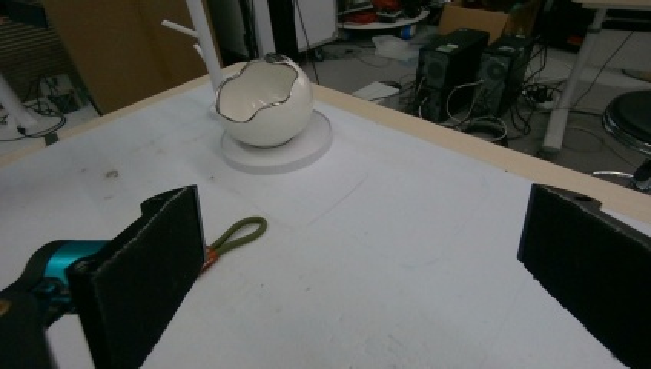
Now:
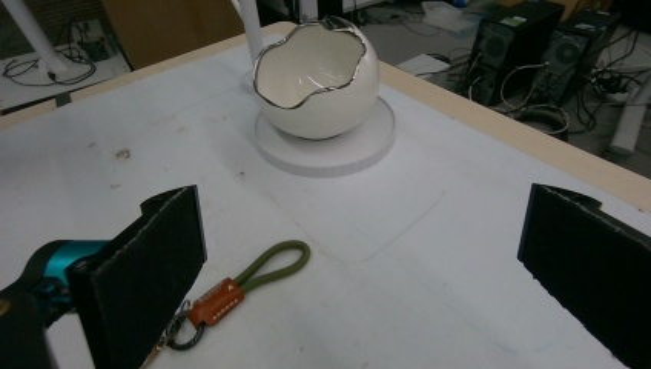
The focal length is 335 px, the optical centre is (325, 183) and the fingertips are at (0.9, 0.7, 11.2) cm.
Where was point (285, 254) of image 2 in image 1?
[248, 226]
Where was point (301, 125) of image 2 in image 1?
[255, 135]
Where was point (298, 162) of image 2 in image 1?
[255, 163]
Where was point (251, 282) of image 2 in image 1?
[223, 246]
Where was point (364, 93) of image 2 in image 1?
[301, 106]
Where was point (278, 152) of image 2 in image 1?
[240, 159]
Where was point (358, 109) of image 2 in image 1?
[298, 120]
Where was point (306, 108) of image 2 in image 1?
[256, 120]
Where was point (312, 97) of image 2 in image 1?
[260, 112]
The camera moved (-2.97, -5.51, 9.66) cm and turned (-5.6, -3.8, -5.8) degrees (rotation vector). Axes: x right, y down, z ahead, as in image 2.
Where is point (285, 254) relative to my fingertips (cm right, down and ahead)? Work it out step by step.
Same point in image 1: (248, 226)
Lens distortion: small
With the camera's turn undone = (248, 226) rotated by (5.6, 3.8, 5.8) degrees = (269, 186)
Shift in y = 186 − 254 = -68 px
Pixels from centre = 186 − 183 = 3 px
Depth = (focal length × move down − pixels from centre × move ahead) ÷ shift = (335 × (-5.51) − 3 × 9.66) ÷ (-68) = (-1845.85 − 28.98) ÷ (-68) = -1874.83 ÷ (-68) = 27.6 cm
Right of the camera = (x − centre x) × depth ÷ focal length = (285 − 325) × 27.6 ÷ 335 = -3.3 cm
Down from the camera = (y − centre y) × depth ÷ focal length = (254 − 183) × 27.6 ÷ 335 = 5.8 cm
From the fingertips = (right, down, depth) − fingertips = (-3.3, 5.8, 27.6) − (0.9, 0.7, 11.2) = (-4.2, 5.1, 16.4) cm
Between the fingers? no
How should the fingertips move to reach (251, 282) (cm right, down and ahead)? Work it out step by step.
Same point in image 1: (223, 246)
Lens distortion: small
With the camera's turn undone = (223, 246) rotated by (5.6, 3.8, 5.8) degrees = (244, 203)
Shift in y = 203 − 282 = -79 px
Pixels from centre = 203 − 183 = 20 px
Depth = (focal length × move down − pixels from centre × move ahead) ÷ shift = (335 × (-5.51) − 20 × 9.66) ÷ (-79) = (-1845.85 − 193.2) ÷ (-79) = -2039.05 ÷ (-79) = 25.8 cm
Right of the camera = (x − centre x) × depth ÷ focal length = (251 − 325) × 25.8 ÷ 335 = -5.7 cm
Down from the camera = (y − centre y) × depth ÷ focal length = (282 − 183) × 25.8 ÷ 335 = 7.6 cm
From the fingertips = (right, down, depth) − fingertips = (-5.7, 7.6, 25.8) − (0.9, 0.7, 11.2) = (-6.6, 6.9, 14.6) cm
Between the fingers? no
